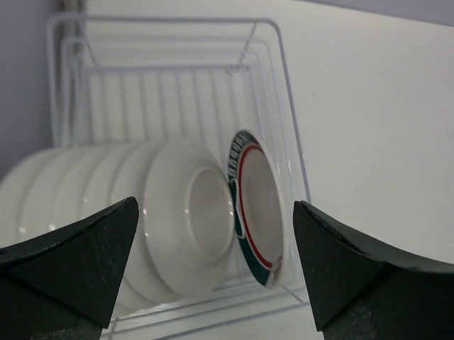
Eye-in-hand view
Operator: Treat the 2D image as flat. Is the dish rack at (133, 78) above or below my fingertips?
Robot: In the 2D image, the dish rack at (133, 78) is above the fingertips.
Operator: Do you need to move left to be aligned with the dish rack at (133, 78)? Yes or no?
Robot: yes
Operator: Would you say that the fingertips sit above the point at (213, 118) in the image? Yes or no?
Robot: No.
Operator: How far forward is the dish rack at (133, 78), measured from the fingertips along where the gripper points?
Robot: Close to 0.328m.
